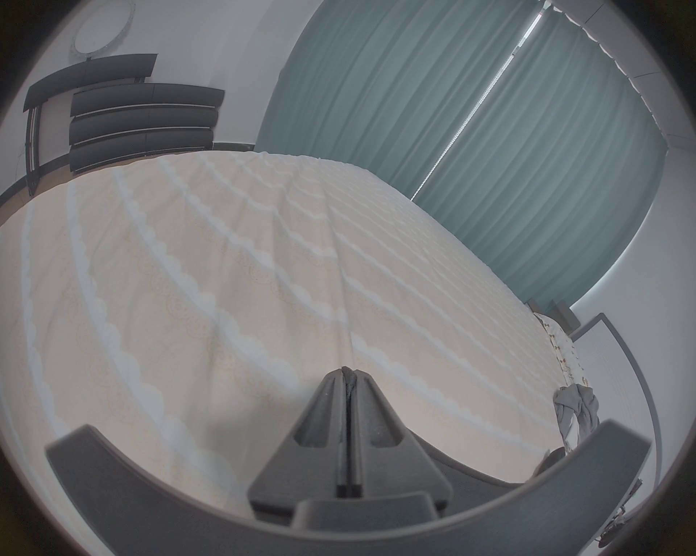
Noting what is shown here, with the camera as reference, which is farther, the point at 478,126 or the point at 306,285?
the point at 478,126

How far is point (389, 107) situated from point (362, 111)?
0.223 meters

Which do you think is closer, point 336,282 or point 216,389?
point 216,389

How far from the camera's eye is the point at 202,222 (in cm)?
18.1

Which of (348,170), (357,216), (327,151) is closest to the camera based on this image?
(357,216)

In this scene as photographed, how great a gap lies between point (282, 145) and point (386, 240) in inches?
78.74

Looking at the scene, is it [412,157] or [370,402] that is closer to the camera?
[370,402]

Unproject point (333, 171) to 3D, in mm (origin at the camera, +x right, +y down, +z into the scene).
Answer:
(-47, -367, 592)

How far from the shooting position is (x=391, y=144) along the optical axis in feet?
4.076

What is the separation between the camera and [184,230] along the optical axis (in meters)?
0.161

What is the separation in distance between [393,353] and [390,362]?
0.041 feet

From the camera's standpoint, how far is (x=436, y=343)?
0.770 ft

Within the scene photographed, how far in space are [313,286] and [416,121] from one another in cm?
156.9

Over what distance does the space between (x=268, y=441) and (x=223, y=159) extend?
16.91 inches

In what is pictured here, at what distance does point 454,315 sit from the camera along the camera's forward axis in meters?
0.314

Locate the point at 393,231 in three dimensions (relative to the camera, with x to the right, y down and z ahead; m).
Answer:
(0.111, -0.115, 0.442)

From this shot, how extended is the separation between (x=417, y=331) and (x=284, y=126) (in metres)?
2.208

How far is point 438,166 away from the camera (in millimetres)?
1177

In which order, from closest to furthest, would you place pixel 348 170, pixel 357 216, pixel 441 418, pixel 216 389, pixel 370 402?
pixel 370 402 < pixel 216 389 < pixel 441 418 < pixel 357 216 < pixel 348 170

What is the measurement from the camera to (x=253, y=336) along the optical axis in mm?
132

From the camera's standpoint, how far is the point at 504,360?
0.304 metres

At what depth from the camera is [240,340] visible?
0.410 feet

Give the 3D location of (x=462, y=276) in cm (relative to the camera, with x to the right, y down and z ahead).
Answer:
(34.0, -0.7, 50.3)
